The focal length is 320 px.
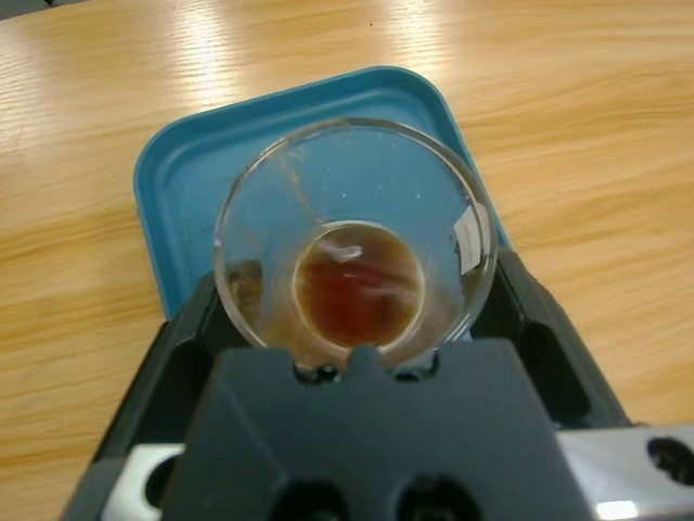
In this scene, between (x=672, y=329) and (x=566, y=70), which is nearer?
(x=672, y=329)

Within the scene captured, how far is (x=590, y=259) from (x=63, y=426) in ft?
0.92

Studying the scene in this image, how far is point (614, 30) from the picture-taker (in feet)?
0.69

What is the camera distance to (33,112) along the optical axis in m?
0.18

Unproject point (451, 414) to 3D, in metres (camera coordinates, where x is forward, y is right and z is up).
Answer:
(0.047, 0.014, -0.019)

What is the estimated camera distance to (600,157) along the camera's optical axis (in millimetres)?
189

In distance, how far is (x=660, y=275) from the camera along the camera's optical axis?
0.18 m

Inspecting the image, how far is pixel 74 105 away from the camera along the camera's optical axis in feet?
0.60

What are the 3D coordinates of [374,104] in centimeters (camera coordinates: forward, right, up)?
(18.5, 1.2, 10.2)

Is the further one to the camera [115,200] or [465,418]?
[115,200]

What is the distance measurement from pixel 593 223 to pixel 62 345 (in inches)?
11.33

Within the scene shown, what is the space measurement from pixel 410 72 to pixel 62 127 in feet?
0.65

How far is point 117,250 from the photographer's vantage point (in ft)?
0.55

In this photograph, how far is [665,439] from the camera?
47mm

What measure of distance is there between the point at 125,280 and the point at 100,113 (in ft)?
0.33

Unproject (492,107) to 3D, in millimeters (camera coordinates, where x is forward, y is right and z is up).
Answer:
(193, 83, 104)

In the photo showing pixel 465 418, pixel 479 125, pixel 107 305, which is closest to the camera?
pixel 465 418

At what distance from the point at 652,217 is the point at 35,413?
13.49 inches

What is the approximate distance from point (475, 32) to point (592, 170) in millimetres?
114

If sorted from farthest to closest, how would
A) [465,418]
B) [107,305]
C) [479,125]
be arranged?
[479,125], [107,305], [465,418]

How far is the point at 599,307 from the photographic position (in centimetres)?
17.2

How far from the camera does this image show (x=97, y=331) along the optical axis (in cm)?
15.8

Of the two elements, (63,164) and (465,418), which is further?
(63,164)
